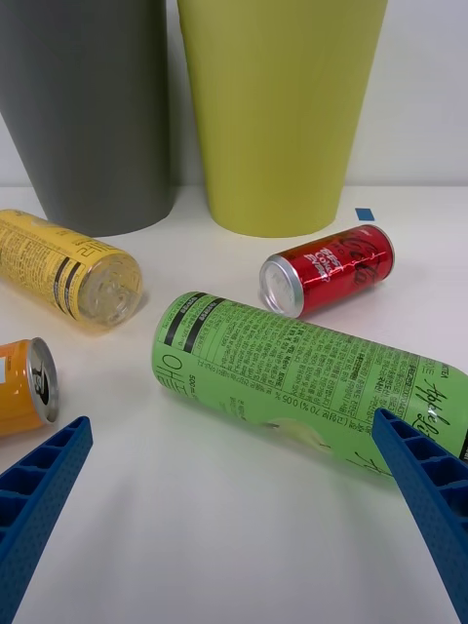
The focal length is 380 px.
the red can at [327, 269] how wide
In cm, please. Something like 5.1 cm.
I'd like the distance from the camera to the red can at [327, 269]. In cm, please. Close to 28.7 cm.
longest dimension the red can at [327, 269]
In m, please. My estimate is 0.116 m.
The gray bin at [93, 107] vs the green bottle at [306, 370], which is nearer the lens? The green bottle is in front.
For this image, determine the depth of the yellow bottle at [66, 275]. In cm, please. Estimated at 26.8 cm.
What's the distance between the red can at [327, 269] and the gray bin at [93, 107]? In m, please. Around 0.262 m.
